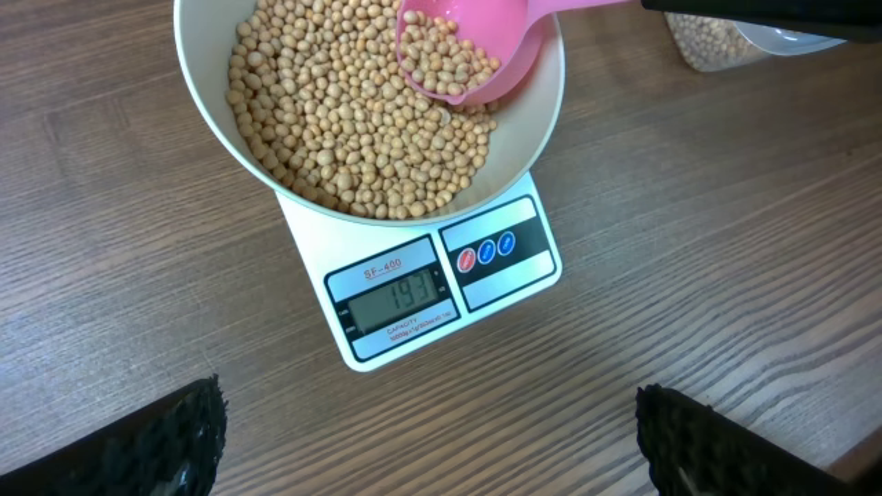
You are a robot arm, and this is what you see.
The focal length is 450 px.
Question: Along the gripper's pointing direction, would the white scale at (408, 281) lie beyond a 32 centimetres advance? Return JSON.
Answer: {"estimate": false}

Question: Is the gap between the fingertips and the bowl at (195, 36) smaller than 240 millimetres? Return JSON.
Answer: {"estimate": true}

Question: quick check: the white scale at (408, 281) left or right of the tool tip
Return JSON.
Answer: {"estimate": "left"}

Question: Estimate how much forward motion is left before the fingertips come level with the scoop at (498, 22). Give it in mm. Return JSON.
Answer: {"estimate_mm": 195}

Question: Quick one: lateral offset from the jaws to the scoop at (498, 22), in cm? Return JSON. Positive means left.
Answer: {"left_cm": -3.0}

